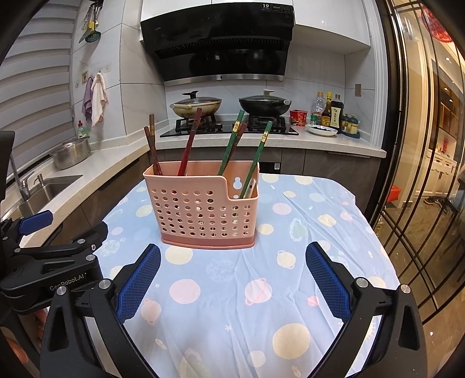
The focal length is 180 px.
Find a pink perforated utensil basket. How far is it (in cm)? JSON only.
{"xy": [197, 211], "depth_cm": 28.6}
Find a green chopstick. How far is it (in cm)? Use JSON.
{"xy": [270, 124], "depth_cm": 28.5}
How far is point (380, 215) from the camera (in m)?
0.873
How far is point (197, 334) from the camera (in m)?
0.184
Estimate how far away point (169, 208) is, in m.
0.289
